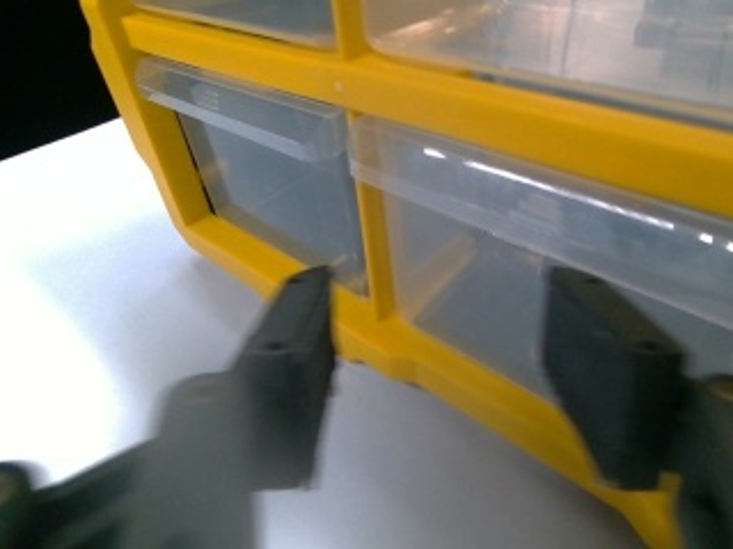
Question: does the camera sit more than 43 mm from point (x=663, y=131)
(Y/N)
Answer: Y

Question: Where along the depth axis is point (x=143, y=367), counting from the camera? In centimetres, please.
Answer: about 21.7 cm

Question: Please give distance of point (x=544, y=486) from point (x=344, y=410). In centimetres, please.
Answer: about 7.4 cm

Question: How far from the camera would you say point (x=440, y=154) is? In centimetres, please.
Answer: about 11.7 cm

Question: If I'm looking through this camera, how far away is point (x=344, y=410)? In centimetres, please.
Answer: about 18.7 cm

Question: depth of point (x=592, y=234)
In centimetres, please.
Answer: about 10.1 cm

